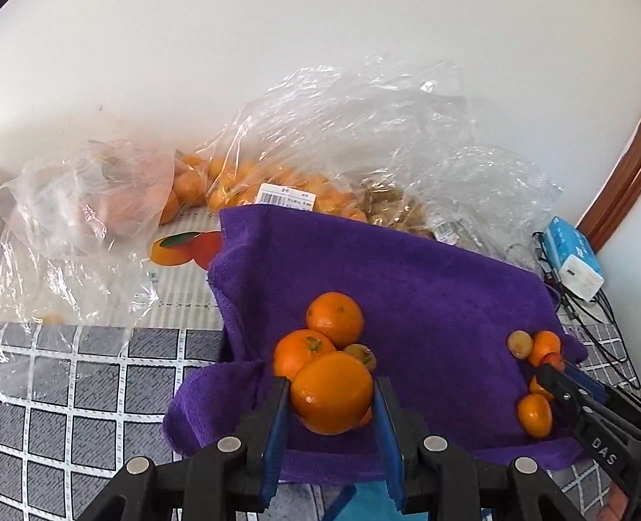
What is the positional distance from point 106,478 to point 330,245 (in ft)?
0.835

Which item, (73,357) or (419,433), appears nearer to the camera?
(419,433)

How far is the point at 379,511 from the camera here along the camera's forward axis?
142 mm

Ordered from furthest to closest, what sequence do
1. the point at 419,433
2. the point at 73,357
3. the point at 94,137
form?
the point at 94,137 > the point at 73,357 > the point at 419,433

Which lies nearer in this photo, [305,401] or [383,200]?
[305,401]

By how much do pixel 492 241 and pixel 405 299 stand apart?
0.162m

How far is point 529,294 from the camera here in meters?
0.298

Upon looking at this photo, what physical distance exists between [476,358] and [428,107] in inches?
11.03

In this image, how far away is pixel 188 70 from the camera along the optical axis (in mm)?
275

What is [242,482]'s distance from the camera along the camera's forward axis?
0.198 ft

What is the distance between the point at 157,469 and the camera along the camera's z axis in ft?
0.200

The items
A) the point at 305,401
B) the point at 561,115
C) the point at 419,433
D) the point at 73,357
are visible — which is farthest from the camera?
the point at 561,115

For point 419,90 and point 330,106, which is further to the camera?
point 330,106

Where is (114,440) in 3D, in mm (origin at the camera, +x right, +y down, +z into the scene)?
(-132, 105, 136)

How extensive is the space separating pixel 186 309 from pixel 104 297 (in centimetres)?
6.7

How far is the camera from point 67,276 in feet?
0.595

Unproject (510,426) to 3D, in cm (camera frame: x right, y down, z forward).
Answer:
(16.1, 13.3, 19.4)

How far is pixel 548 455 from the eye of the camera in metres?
0.155

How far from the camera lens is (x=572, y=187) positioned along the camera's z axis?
0.433 meters

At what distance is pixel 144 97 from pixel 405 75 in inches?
11.05

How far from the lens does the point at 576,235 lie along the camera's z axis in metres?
0.411

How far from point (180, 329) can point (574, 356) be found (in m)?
0.363

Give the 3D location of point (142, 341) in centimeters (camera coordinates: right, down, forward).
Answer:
(-12.5, 5.2, 18.4)
